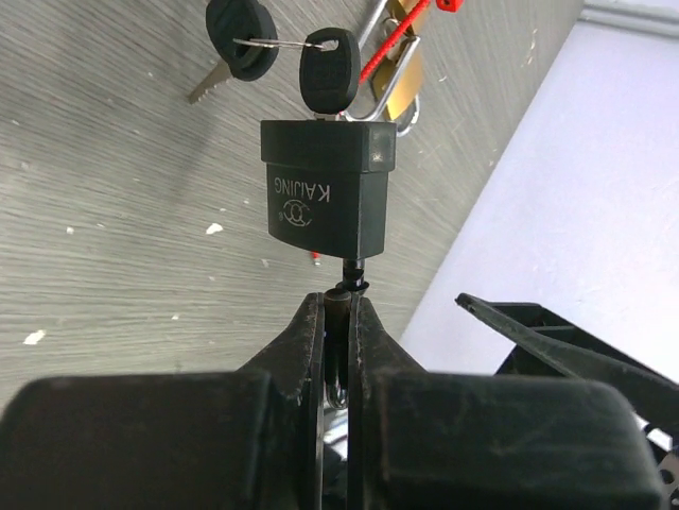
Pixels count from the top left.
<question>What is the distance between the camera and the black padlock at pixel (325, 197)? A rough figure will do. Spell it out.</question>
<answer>fourteen centimetres</answer>
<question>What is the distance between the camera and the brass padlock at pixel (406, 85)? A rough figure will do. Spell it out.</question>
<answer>thirty-two centimetres</answer>
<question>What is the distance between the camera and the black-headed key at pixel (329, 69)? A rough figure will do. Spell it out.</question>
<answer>fourteen centimetres</answer>
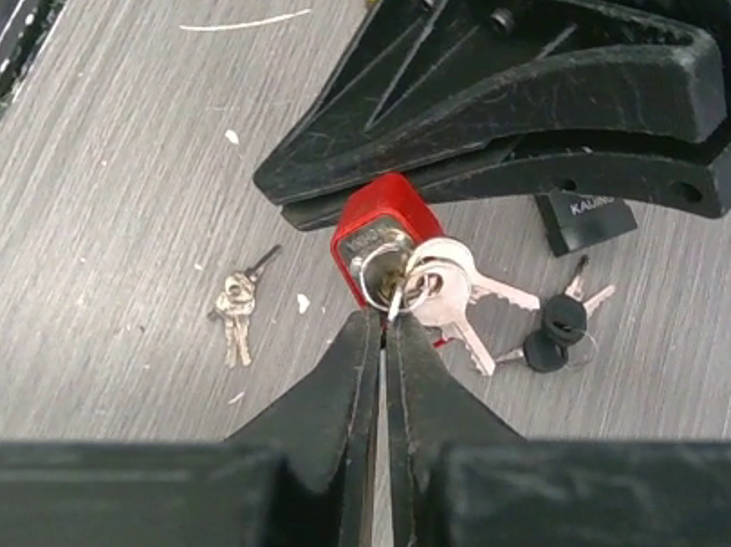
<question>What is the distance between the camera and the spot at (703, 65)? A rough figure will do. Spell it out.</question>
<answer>thirteen centimetres</answer>
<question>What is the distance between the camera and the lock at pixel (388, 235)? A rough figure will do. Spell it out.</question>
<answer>fifteen centimetres</answer>
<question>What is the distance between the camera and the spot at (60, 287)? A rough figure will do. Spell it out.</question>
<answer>thirty-nine centimetres</answer>
